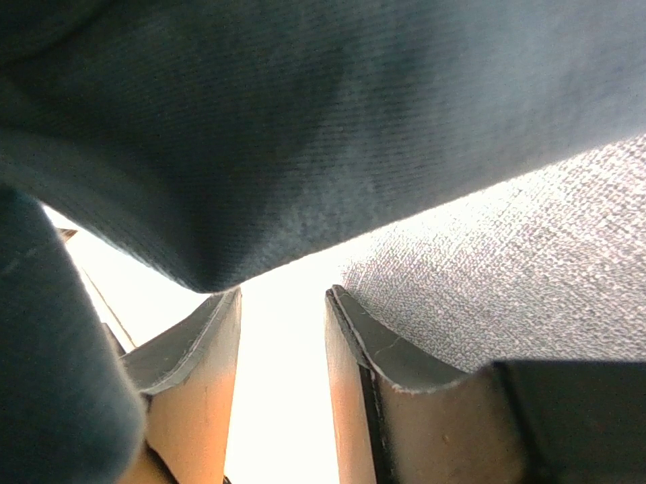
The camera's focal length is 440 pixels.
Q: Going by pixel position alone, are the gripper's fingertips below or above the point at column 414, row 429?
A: Above
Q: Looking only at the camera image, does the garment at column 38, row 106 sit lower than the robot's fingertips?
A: No
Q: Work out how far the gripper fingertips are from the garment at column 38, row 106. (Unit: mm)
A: About 99 millimeters
